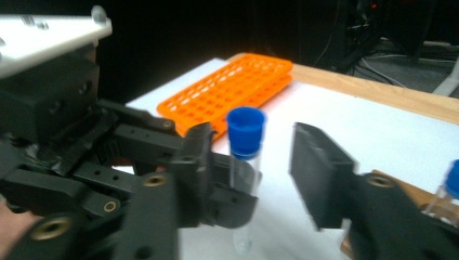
I'm trying to tell which is farther from the camera, the orange rack @ (243, 85) or the blue cap @ (246, 118).
=> The orange rack
How much does the blue cap @ (246, 118) measure along its longest side? Answer in cm. A rough figure will do.
=> 2 cm
Estimate how far the orange rack @ (243, 85) lies from the blue cap @ (246, 118) in the physical scene. Answer in cm. A rough figure will do.
=> 32 cm
